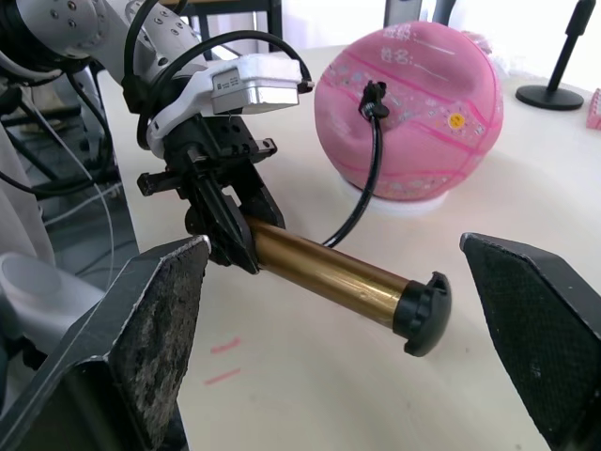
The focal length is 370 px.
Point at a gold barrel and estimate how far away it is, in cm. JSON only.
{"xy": [358, 286], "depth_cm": 20.8}
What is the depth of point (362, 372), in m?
0.229
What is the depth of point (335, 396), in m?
0.217
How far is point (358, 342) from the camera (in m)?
0.245
